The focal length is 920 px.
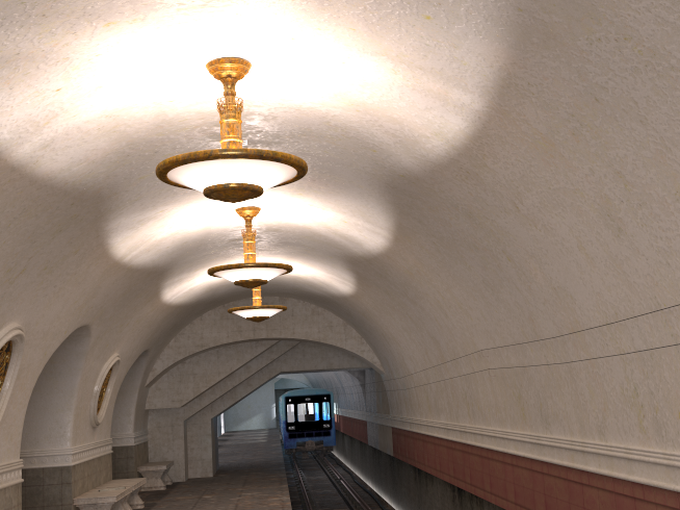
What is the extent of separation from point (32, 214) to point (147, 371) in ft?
40.0

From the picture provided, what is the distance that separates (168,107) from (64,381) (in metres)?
7.50

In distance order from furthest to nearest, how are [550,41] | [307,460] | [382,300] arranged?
1. [307,460]
2. [382,300]
3. [550,41]

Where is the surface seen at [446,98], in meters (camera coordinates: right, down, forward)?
(0.71, -1.04, 6.13)

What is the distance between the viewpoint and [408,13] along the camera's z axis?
5.17 meters

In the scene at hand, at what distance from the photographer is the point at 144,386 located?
1995cm

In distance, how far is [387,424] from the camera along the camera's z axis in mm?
21779

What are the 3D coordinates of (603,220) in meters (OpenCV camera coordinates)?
(1.72, -0.23, 5.95)

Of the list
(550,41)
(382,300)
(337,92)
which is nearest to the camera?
(550,41)

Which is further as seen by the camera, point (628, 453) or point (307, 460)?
point (307, 460)

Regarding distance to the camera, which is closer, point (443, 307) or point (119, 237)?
point (119, 237)

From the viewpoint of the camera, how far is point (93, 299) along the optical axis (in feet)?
38.1

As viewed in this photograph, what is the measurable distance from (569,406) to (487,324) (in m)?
2.07

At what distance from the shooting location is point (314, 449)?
39.5 metres

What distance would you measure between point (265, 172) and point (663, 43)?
2.74 metres

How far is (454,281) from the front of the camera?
10282mm

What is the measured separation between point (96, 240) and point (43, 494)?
5313 millimetres

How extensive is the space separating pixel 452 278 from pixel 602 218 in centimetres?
438

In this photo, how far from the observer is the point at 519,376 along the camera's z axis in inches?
380

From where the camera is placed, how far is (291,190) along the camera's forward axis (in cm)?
1010

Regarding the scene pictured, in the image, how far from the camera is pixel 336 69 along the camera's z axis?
248 inches

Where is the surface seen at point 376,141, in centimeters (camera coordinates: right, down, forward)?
(31, -94, 761)

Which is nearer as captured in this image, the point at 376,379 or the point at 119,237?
the point at 119,237
